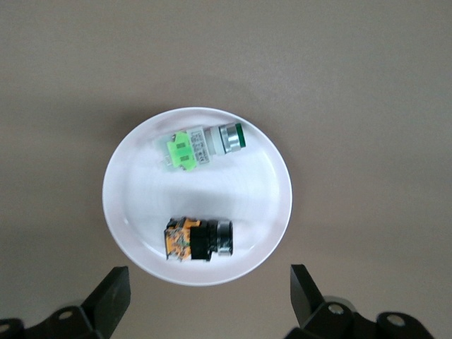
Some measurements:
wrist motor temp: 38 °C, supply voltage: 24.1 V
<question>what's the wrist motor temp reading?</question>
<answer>The wrist motor temp is 38 °C.</answer>
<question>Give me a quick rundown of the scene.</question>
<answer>A round white plate sits on a plain beige-grey surface. Two small switch-like parts with metal collars lie on it, one with a clear and bright green body and the other black and orange. Two black gripper fingers show at the bottom corners.</answer>
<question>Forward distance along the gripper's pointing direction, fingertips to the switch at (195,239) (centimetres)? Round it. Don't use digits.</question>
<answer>ten centimetres</answer>
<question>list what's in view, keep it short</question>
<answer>White plate, green-and-clear part, black-and-orange part, gripper fingers</answer>
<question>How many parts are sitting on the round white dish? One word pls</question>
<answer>Two</answer>
